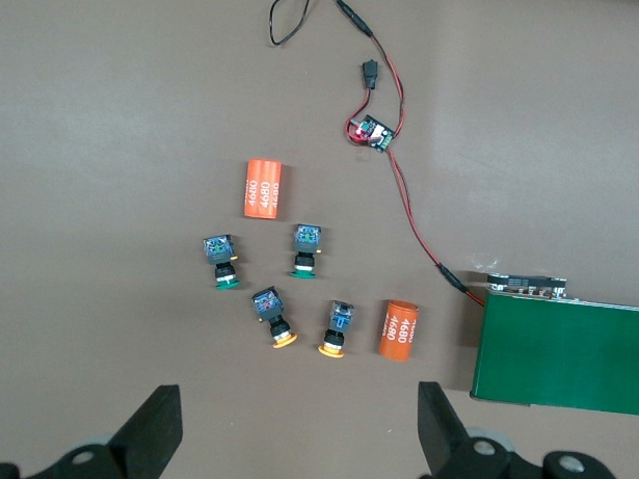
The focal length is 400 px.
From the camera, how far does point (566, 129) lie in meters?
0.577

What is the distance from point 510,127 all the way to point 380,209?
0.732 ft

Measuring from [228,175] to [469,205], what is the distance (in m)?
0.361

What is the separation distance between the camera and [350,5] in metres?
0.568

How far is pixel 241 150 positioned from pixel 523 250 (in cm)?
44.7

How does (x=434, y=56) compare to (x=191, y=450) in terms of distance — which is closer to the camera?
(x=434, y=56)

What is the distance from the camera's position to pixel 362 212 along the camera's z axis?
0.602 metres

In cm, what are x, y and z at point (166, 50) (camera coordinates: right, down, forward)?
(-22.0, -27.3, 58.2)

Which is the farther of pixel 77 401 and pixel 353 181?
pixel 77 401

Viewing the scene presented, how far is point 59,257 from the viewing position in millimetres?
618

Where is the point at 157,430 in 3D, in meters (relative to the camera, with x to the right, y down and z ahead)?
(-0.053, 0.062, 0.131)

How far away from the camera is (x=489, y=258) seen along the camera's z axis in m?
0.601

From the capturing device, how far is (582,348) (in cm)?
54.0

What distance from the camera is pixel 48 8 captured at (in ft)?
1.897

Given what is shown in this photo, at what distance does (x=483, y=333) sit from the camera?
1.807 feet

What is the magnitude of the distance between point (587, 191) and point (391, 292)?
0.327m

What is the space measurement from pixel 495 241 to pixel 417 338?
0.189 meters

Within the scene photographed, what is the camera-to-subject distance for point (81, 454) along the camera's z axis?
0.104 meters

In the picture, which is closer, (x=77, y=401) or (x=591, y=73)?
(x=591, y=73)

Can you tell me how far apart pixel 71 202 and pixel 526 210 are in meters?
0.682

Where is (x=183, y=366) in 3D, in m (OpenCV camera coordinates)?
(-0.213, 0.199, 0.632)
